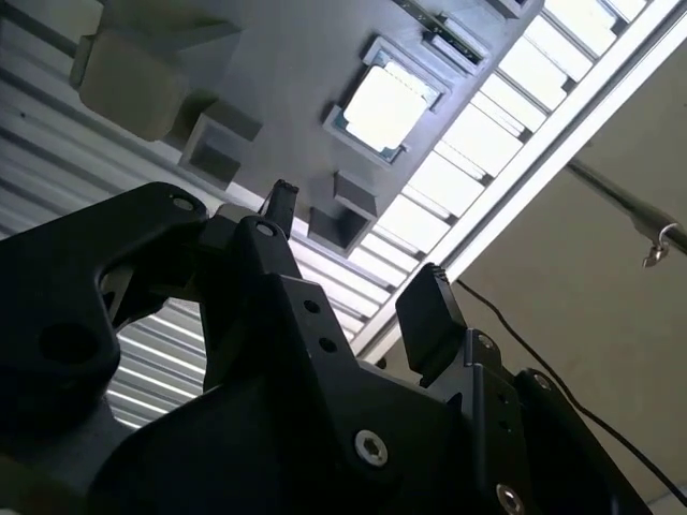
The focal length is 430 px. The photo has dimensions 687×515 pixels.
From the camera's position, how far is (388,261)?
35.1 cm

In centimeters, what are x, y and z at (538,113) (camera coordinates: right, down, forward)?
(13.4, -9.9, 29.0)

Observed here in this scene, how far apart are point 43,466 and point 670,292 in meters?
1.748

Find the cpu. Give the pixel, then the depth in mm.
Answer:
(385, 104), 264 mm

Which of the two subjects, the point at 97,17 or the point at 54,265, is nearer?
the point at 54,265

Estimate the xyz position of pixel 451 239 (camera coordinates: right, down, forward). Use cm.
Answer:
(8.7, -1.4, 34.1)

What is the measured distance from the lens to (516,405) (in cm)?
9.3

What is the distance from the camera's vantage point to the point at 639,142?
1.129 m

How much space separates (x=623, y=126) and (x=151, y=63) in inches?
50.71

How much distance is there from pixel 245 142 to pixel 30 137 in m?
0.164

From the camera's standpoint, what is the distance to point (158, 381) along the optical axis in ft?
1.391

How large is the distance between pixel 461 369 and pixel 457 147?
0.229 meters

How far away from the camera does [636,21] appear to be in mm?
260

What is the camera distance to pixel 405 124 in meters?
0.270

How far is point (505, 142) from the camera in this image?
300 millimetres

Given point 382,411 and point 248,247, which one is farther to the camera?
point 248,247

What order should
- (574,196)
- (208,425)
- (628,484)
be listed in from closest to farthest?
(208,425) < (628,484) < (574,196)

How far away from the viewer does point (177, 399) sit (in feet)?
1.437
